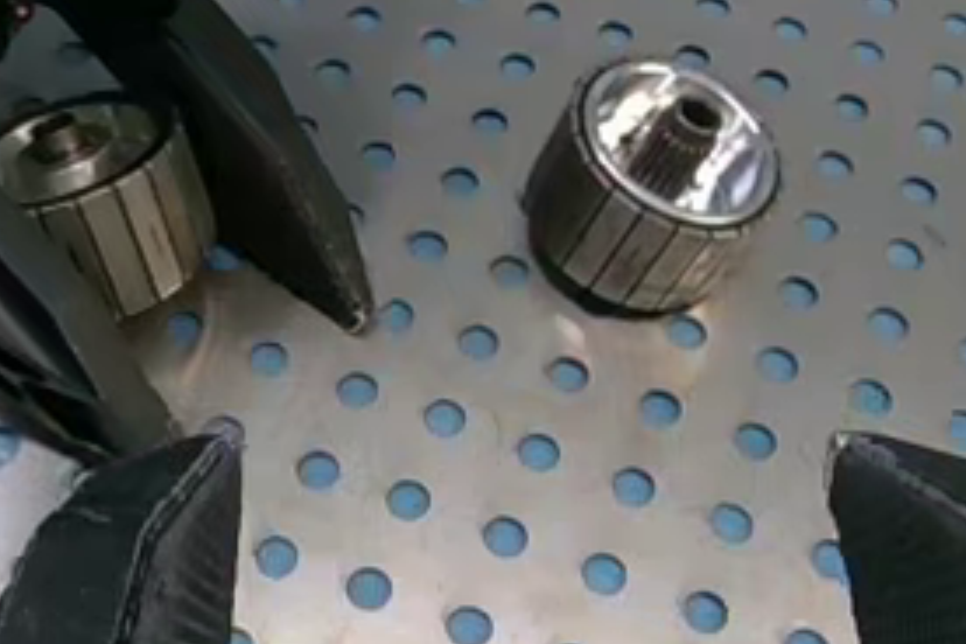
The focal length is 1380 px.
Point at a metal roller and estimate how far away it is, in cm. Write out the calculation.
Position in the image: (652, 183)
Edge pixels: (581, 299), (713, 80)
Apparent size = sqrt((713 - 581)^2 + (299 - 80)^2) = 256 px
Physical size ≈ 4.2 cm
Distance = focal length * physical size / apparent size = 1380 * 4.2 / 256 = 22.6 cm
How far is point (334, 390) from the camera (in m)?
0.22
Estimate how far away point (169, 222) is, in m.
0.21
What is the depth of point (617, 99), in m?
0.23
